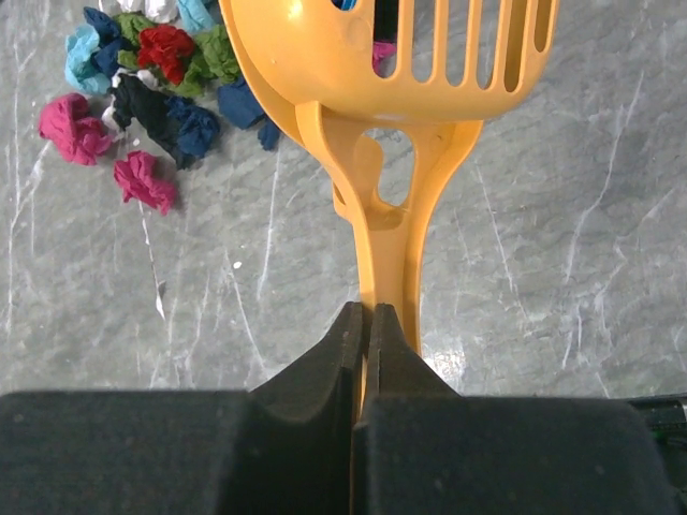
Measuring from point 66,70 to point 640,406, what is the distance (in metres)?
0.530

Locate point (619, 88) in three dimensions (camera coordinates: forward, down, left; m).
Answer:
(0.262, -0.102, -0.166)

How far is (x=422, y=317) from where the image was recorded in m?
0.325

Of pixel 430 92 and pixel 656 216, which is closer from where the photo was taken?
pixel 430 92

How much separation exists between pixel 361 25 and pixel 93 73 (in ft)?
1.271

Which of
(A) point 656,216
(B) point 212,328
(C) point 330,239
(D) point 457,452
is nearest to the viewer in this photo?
(D) point 457,452

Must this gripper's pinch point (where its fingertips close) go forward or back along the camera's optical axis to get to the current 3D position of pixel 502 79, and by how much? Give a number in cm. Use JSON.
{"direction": "back", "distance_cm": 2.7}

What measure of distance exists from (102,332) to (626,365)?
427mm

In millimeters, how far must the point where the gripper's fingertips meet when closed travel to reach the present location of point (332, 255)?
198

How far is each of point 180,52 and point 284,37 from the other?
1.001ft

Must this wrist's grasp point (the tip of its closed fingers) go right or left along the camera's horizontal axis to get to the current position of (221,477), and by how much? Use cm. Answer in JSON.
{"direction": "left", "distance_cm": 1.8}

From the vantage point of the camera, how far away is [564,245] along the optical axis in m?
0.281

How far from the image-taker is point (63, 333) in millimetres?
463

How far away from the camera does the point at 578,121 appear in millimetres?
273

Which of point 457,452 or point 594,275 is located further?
point 594,275

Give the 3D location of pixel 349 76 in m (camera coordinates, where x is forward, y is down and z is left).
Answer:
(0.103, -0.040, -0.001)

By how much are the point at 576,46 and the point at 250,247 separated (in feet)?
0.876

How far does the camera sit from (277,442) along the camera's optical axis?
0.045 metres

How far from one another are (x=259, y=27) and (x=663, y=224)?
260 millimetres

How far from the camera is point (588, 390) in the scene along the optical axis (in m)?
0.280

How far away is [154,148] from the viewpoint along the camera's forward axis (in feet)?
1.330

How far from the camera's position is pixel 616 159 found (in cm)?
26.6

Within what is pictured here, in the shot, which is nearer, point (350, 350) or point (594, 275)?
point (350, 350)

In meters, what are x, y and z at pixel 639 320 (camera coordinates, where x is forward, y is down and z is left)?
(0.266, 0.038, -0.180)

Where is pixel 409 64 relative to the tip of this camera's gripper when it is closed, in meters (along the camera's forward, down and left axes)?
(-0.044, -0.062, -0.006)

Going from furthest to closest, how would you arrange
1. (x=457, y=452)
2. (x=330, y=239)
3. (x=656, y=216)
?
(x=330, y=239)
(x=656, y=216)
(x=457, y=452)

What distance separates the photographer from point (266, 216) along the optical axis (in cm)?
36.5
